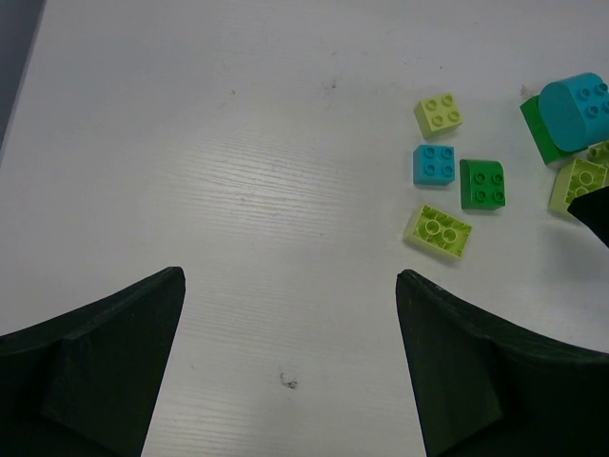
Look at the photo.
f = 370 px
* **farther from camera (the surface at (271, 219) vs the surface at (402, 292)):** The surface at (271, 219).
* **the surface at (238, 406) distance to camera:** 12.0 inches.
* **the surface at (540, 329) z distance from camera:** 12.8 inches.
